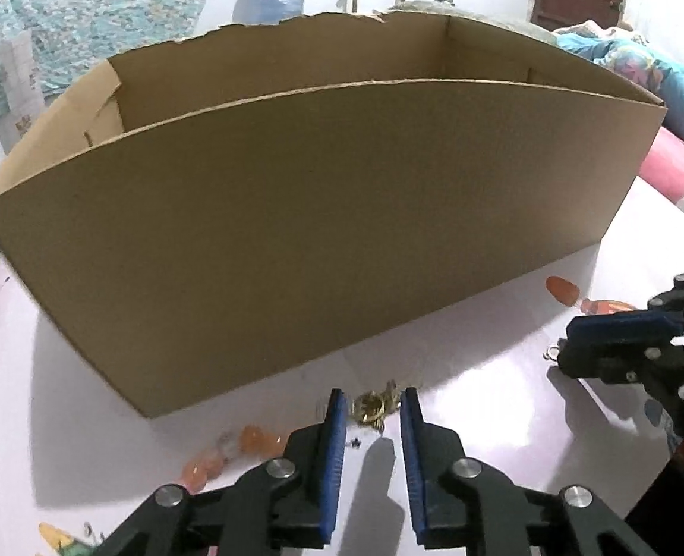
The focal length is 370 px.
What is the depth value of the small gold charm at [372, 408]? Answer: 14 cm
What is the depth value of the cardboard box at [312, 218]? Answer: 10 cm
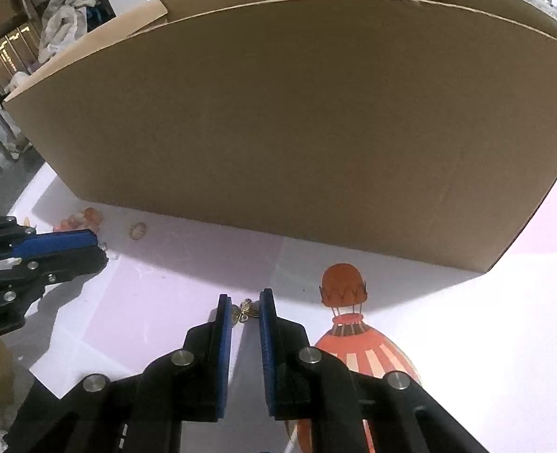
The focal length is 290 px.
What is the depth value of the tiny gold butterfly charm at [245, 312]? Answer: 13 cm
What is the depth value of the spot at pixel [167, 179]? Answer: 13 cm
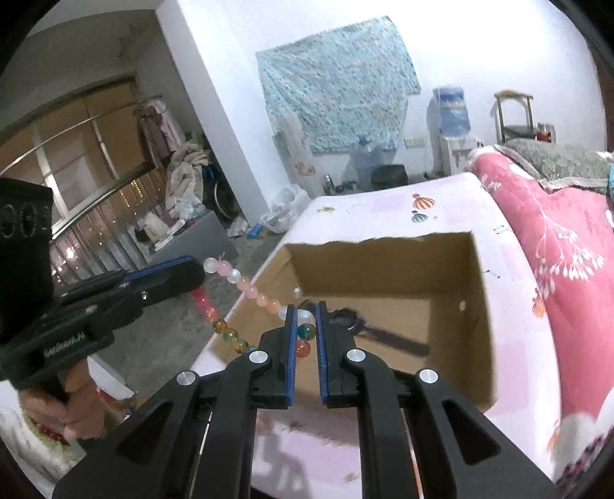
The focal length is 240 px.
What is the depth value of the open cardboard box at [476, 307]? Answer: 21 cm
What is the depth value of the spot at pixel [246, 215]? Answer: 200 cm
